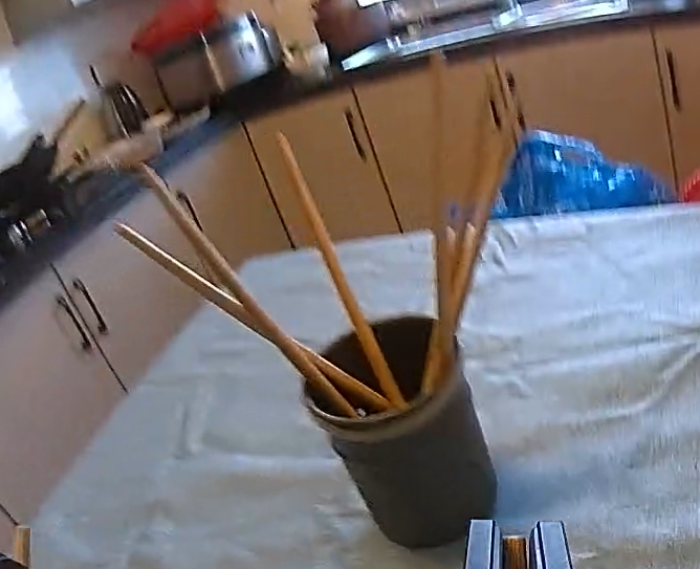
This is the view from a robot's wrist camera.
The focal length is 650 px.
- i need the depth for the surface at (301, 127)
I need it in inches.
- Its depth is about 67.2 inches.
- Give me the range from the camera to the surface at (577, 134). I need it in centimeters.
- About 141.9 centimeters from the camera.
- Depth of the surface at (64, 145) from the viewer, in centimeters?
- 177.8 centimeters, roughly.
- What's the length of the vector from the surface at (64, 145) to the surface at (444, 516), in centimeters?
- Around 181.5 centimeters.
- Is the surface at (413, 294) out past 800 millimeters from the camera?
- No.
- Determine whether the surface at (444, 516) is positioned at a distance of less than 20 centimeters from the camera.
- No.
